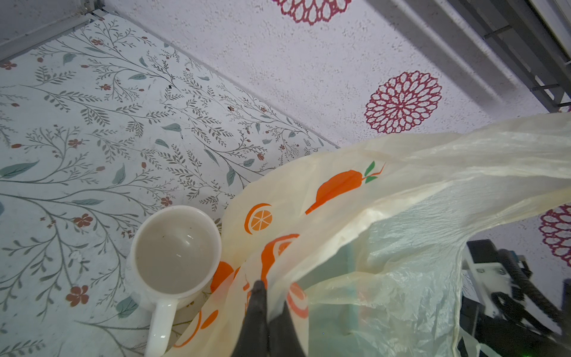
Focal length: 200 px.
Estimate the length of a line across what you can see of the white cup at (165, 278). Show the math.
Physical size ≈ 6.6 cm
Edges: (128, 255), (195, 297)
Size in pixels = √((195 − 128)² + (297 − 255)²) = 79 px
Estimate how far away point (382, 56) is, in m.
0.444
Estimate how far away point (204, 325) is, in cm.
16.7
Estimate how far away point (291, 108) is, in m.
0.560
